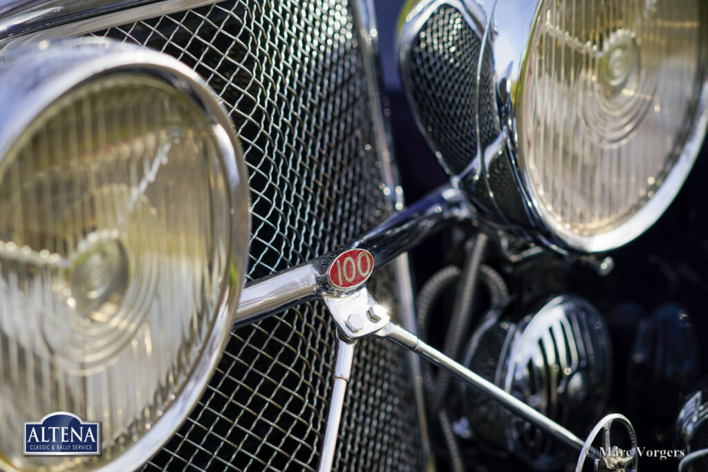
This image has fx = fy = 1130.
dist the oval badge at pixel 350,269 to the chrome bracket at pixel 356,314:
1.5 inches
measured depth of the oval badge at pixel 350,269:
36.3 inches
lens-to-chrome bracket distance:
36.4 inches
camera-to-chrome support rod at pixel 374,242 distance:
40.3 inches
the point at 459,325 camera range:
51.2 inches
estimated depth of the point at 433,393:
52.1 inches
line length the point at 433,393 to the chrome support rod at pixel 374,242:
14.0 inches
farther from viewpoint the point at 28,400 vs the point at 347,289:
the point at 347,289
